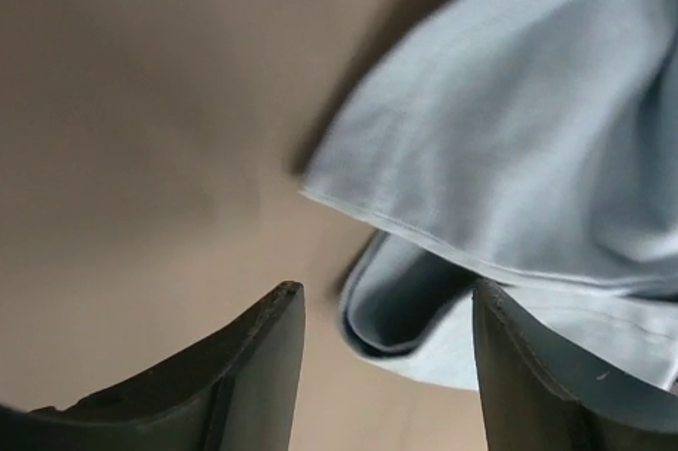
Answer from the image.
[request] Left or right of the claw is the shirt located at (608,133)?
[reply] Right.
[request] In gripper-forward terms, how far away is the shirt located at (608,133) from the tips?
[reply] Approx. 5.5cm.
